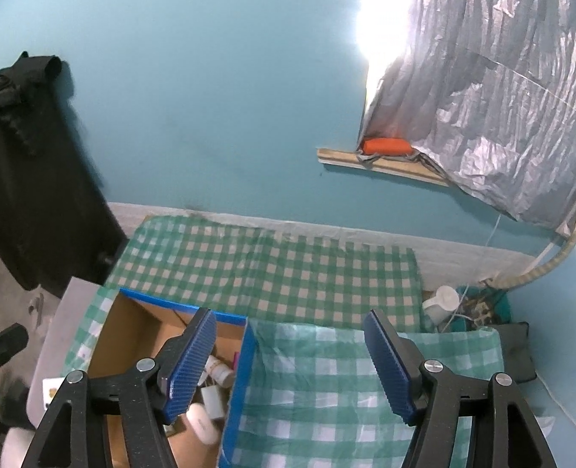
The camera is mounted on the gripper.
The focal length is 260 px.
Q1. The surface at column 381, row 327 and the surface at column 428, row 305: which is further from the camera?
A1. the surface at column 428, row 305

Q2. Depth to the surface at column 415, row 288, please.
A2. about 825 mm

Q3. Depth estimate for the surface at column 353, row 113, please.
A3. about 623 mm

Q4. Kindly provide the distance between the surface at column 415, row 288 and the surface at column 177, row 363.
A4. about 903 mm

